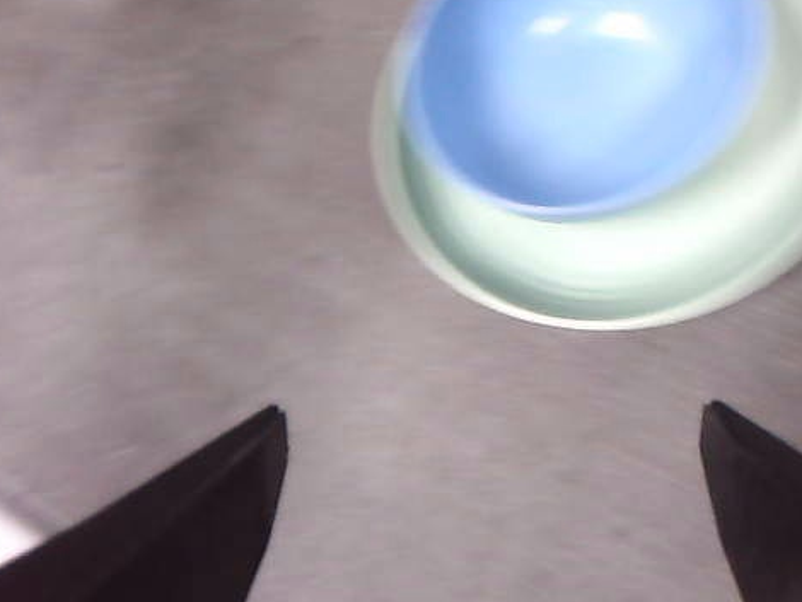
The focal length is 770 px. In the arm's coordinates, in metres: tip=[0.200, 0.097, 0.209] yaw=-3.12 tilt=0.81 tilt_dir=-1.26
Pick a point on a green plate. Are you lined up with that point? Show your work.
Green plate: at (787, 196)
Where the gripper would land if lowered vertically: (634, 511)
Offset right in the image ≈ 0.070 m
Offset up in the image ≈ 0.119 m
Image right, in the arm's axes = (cos(yaw), sin(yaw)) = (cos(-3.12), sin(-3.12)) = (-1.000, -0.022)
Image up, in the arm's axes = (-sin(yaw), cos(yaw)) = (0.022, -1.000)
Move = offset right × image right + offset up × image up = 0.070 × (-1.000, -0.022) + 0.119 × (0.022, -1.000) = (-0.067, -0.121) m
New position = tip + move = (0.200, 0.097) + (-0.067, -0.121) = (0.133, -0.024) m
Length of the move = √((-0.067)² + (-0.121)²) = 0.138 m
Lined up (within 0.02 m)? 0.138 ≥ 0.02, so no
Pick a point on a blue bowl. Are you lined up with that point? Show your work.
Blue bowl: at (586, 50)
Where the gripper would land if lowered vertically: (634, 511)
Offset right in the image ≈ -0.009 m
Offset up in the image ≈ 0.205 m
Image right, in the arm's axes = (cos(yaw), sin(yaw)) = (cos(-3.12), sin(-3.12)) = (-1.000, -0.022)
Image up, in the arm's axes = (-sin(yaw), cos(yaw)) = (0.022, -1.000)
Move = offset right × image right + offset up × image up = -0.009 × (-1.000, -0.022) + 0.205 × (0.022, -1.000) = (0.014, -0.205) m
New position = tip + move = (0.200, 0.097) + (0.014, -0.205) = (0.214, -0.108) m
Length of the move = √(0.014² + (-0.205)²) = 0.205 m
Lined up (within 0.02 m)? 0.205 ≥ 0.02, so no
